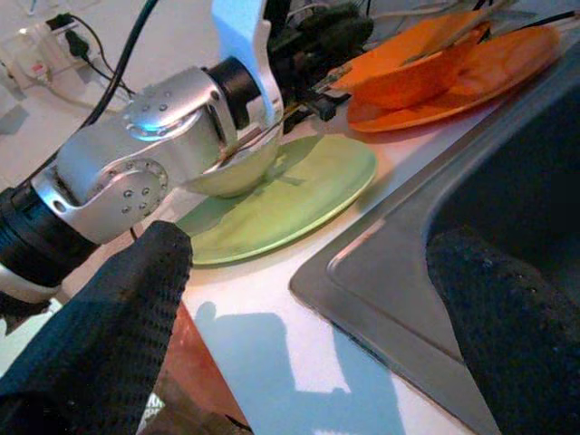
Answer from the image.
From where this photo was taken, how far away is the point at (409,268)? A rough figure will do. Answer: 8 in
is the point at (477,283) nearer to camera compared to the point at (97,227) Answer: yes
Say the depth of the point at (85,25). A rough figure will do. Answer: 26 in
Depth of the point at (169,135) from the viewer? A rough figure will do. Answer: 9 in
